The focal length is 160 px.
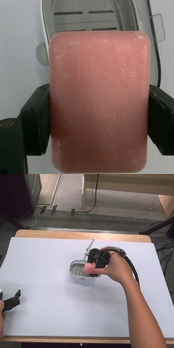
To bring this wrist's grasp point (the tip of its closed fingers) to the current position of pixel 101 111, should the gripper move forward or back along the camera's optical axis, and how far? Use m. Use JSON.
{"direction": "back", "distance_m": 0.039}

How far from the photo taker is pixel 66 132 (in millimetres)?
76

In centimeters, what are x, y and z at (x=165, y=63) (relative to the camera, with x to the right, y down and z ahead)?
(9.1, -2.7, 18.4)

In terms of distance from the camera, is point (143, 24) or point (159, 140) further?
point (143, 24)

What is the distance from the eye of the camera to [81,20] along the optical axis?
0.545ft

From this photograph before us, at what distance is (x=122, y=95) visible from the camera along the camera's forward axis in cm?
7.3

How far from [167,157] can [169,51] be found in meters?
0.123

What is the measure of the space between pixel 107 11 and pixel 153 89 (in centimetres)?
11.6

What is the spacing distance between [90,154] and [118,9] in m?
0.151

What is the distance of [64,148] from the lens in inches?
3.03

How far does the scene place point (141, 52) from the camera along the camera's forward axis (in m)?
0.072

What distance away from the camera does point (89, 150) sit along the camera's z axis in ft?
0.251

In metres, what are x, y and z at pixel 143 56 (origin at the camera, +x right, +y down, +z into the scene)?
(0.026, -0.014, 0.073)

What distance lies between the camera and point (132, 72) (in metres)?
0.073

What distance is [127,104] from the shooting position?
7.4 cm

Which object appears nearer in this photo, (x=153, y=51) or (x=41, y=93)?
(x=41, y=93)

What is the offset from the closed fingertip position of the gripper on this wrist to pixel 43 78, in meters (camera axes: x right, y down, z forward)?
(-0.054, -0.016, 0.060)

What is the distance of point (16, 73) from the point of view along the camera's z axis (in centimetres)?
17.0

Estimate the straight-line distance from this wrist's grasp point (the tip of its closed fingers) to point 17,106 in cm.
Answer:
10.2

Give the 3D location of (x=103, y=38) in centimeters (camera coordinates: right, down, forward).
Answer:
(0.7, -2.2, 7.1)

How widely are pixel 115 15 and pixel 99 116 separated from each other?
133 millimetres

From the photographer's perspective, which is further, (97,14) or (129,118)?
(97,14)

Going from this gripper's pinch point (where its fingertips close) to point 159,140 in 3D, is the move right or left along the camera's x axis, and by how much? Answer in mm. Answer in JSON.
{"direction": "right", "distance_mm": 27}

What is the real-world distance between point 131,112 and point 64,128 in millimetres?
33

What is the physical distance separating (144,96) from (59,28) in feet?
0.415
